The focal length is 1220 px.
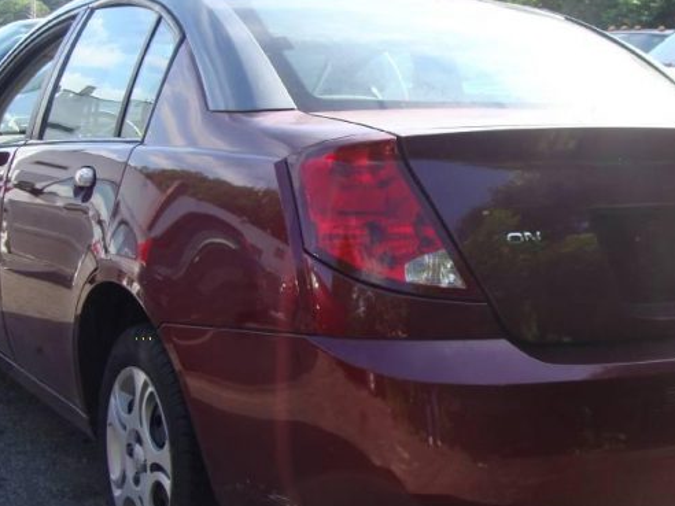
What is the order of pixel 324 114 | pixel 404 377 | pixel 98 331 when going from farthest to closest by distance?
pixel 98 331 → pixel 324 114 → pixel 404 377

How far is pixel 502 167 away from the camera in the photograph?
2584mm

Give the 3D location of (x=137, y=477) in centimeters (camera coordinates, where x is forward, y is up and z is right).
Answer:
(323, -59, -52)

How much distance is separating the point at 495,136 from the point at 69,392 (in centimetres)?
174

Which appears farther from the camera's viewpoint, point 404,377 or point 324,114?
point 324,114

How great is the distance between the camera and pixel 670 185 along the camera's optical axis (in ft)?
8.88

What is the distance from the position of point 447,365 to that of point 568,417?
0.27m

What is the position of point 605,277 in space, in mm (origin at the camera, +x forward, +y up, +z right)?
(2585, -53, 574)

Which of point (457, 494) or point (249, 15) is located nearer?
point (457, 494)

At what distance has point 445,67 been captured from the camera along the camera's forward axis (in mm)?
3411

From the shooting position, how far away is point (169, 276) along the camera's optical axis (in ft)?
9.67

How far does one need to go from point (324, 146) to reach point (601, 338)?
0.72 metres

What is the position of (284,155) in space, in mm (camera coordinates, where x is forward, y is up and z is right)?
(2710, 215, -116)

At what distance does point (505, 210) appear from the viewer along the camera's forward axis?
2.54m

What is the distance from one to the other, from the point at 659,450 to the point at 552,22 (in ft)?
6.10

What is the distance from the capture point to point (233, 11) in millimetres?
3375

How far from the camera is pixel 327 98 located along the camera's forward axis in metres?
3.09

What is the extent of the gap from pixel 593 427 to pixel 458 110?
3.05 ft

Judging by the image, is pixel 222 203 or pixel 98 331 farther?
pixel 98 331

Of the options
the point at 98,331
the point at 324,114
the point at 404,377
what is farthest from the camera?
the point at 98,331

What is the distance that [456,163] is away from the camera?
8.45ft

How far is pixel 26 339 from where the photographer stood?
405 cm

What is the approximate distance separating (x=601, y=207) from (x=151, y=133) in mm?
1289
